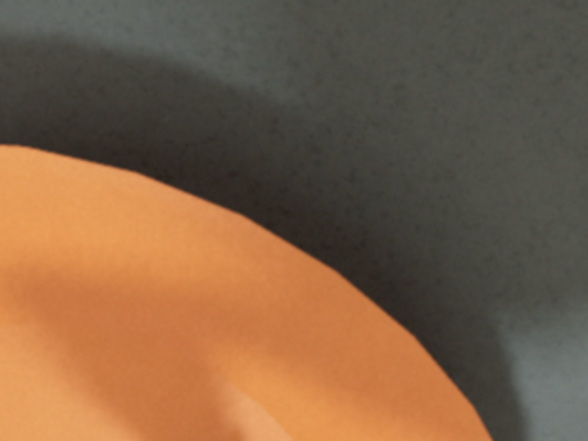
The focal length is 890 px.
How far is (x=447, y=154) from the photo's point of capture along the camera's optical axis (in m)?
0.12

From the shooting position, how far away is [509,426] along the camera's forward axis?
133 mm

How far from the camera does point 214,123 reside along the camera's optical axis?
4.82 inches

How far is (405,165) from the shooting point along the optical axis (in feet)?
0.39

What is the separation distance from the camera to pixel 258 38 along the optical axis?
0.384 feet

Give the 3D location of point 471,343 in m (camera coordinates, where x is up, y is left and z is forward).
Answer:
(-0.018, -0.026, 0.128)

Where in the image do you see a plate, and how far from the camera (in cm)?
(65,396), 13.9 cm

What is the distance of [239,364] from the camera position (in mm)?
128

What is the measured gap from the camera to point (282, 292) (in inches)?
4.36

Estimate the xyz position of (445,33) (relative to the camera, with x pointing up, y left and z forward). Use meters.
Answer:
(0.024, -0.019, 0.112)

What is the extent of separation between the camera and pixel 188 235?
10.9 cm
